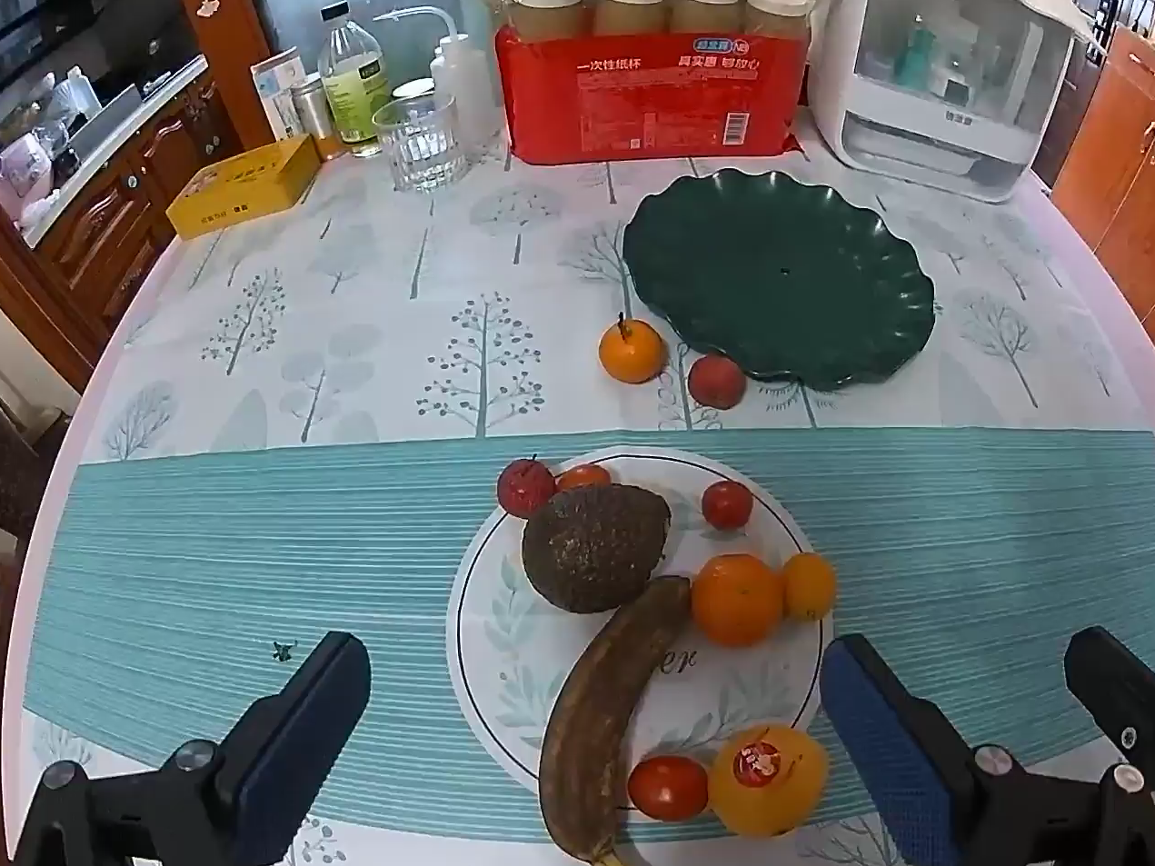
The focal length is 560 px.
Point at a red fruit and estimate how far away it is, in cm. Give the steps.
Position in the image: (523, 484)
Opposite edges: (502, 508), (545, 465)
Size in pixels = sqrt((545 - 502)^2 + (508 - 465)^2) = 61 px
Real size: about 3.2 cm
Depth = focal length * real size / size in pixels = 560 * 3.2 / 61 = 29.4 cm
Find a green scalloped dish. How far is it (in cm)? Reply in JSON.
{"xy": [785, 279], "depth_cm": 38.8}
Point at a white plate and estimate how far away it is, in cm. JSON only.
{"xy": [512, 648], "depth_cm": 28.0}
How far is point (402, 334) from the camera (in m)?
0.390
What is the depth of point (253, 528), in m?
0.319
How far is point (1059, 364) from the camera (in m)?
0.351
